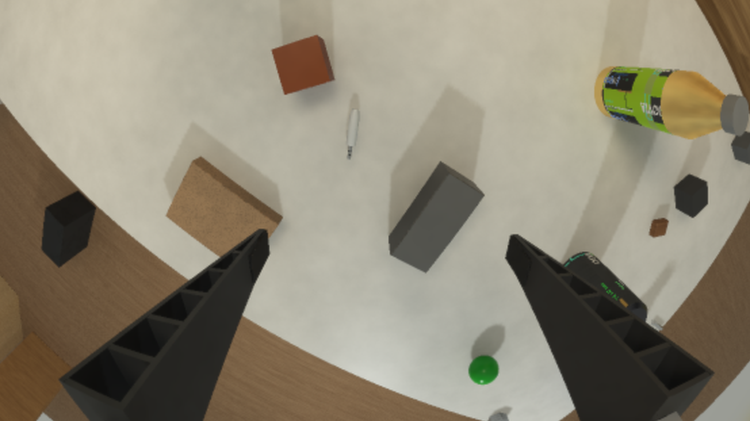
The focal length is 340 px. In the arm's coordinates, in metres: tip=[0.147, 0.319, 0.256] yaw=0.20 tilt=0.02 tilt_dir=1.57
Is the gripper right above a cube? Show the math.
Cube: at (302, 64)
Going straight down, the gripper lands at: (379, 149)
Error right in the picture: about -0.067 m
Error up in the picture: about 0.080 m
Picture right, in the arm's axes = (cos(yaw), sin(yaw)) = (cos(0.20), sin(0.20)) = (0.980, 0.199)
Picture up, in the arm's axes = (-sin(yaw), cos(yaw)) = (-0.199, 0.980)
Move = error right * picture right + error up * picture up = -0.067 * (0.980, 0.199) + 0.080 * (-0.199, 0.980) = (-0.082, 0.065) m
Goal = tip + move = (0.147, 0.319) + (-0.082, 0.065) = (0.065, 0.384) m
Length of the move = sqrt((-0.082)^2 + 0.065^2) = 0.105 m
Lined up (within 0.02 m)? 0.105 >= 0.02, so no
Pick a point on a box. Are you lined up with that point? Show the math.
Box: at (218, 209)
Going straight down, the gripper lands at: (379, 149)
Error right in the picture: about -0.163 m
Error up in the picture: about -0.061 m
Picture right, in the arm's axes = (cos(yaw), sin(yaw)) = (cos(0.20), sin(0.20)) = (0.980, 0.199)
Picture up, in the arm's axes = (-sin(yaw), cos(yaw)) = (-0.199, 0.980)
Move = error right * picture right + error up * picture up = -0.163 * (0.980, 0.199) + (-0.061) * (-0.199, 0.980) = (-0.148, -0.092) m
Goal = tip + move = (0.147, 0.319) + (-0.148, -0.092) = (-0.001, 0.227) m
Length of the move = sqrt((-0.148)^2 + (-0.092)^2) = 0.174 m
Lined up (within 0.02 m)? 0.174 >= 0.02, so no
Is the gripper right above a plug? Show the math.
Plug: at (352, 130)
Going straight down, the gripper lands at: (379, 149)
Error right in the picture: about -0.027 m
Error up in the picture: about 0.020 m
Picture right, in the arm's axes = (cos(yaw), sin(yaw)) = (cos(0.20), sin(0.20)) = (0.980, 0.199)
Picture up, in the arm's axes = (-sin(yaw), cos(yaw)) = (-0.199, 0.980)
Move = error right * picture right + error up * picture up = -0.027 * (0.980, 0.199) + 0.020 * (-0.199, 0.980) = (-0.030, 0.014) m
Goal = tip + move = (0.147, 0.319) + (-0.030, 0.014) = (0.117, 0.333) m
Length of the move = sqrt((-0.030)^2 + 0.014^2) = 0.033 m
Lined up (within 0.02 m)? 0.033 >= 0.02, so no
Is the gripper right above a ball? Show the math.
Ball: at (483, 370)
Going straight down, the gripper lands at: (379, 149)
Error right in the picture: about 0.148 m
Error up in the picture: about -0.277 m
Picture right, in the arm's axes = (cos(yaw), sin(yaw)) = (cos(0.20), sin(0.20)) = (0.980, 0.199)
Picture up, in the arm's axes = (-sin(yaw), cos(yaw)) = (-0.199, 0.980)
Move = error right * picture right + error up * picture up = 0.148 * (0.980, 0.199) + (-0.277) * (-0.199, 0.980) = (0.200, -0.242) m
Goal = tip + move = (0.147, 0.319) + (0.200, -0.242) = (0.347, 0.077) m
Length of the move = sqrt(0.200^2 + (-0.242)^2) = 0.314 m
Lined up (within 0.02 m)? 0.314 >= 0.02, so no
